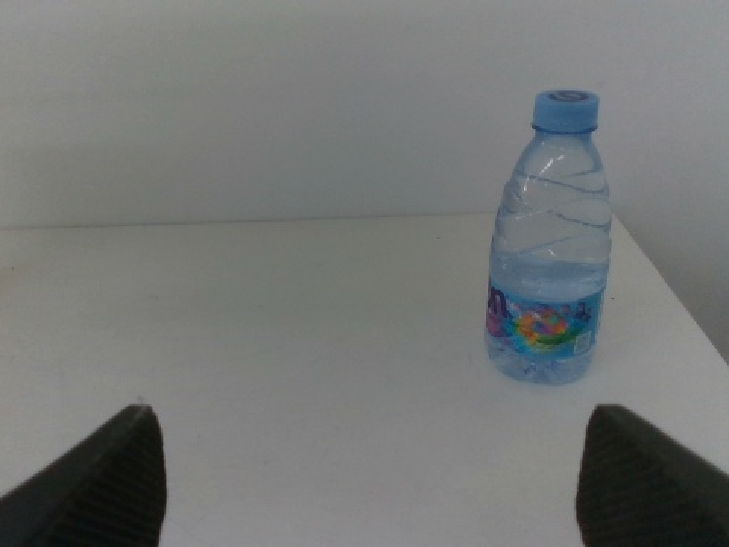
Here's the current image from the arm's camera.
[request] Is the spot at pixel column 580, row 371 nearer the camera than the spot at pixel column 473, row 201, or is it the reverse? Tell me briefly.
[reply] The spot at pixel column 580, row 371, it seems.
[request] I'd like the distance from the camera to the spot at pixel column 374, row 140. Answer in a sentence.
[reply] That's 61.5 centimetres.
[request] How do the spot at pixel column 653, row 69 and the spot at pixel column 242, row 388 compare, which is closer to the camera? Answer in a sentence.
[reply] The spot at pixel column 242, row 388 is closest.
[request] What's the z-distance of the spot at pixel column 482, row 69 from the camera? Tell me briefly.
[reply] Roughly 58.3 centimetres.
[request] How far from the camera would you say the spot at pixel column 608, row 47 is? Tell me briefly.
[reply] Estimated at 57.3 centimetres.
